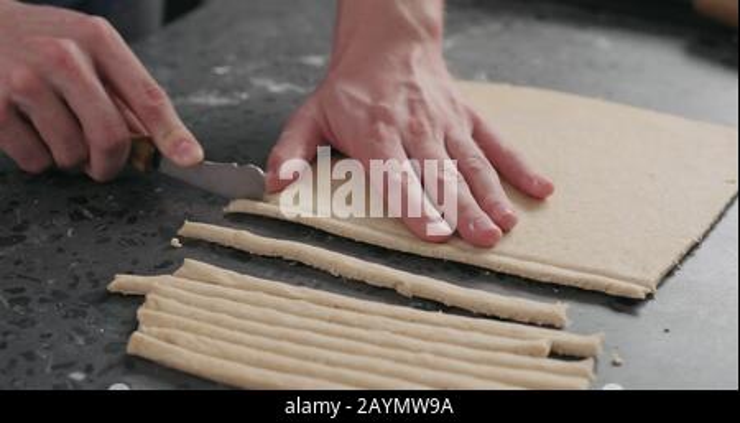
The real-world width of the cut dough noodle near (369,338) is close to 10 millimetres.
The actual length of the cut dough noodle near (369,338) is close to 232 millimetres.
From where the picture was taken, the knife near (201,173) is about 870 millimetres away.
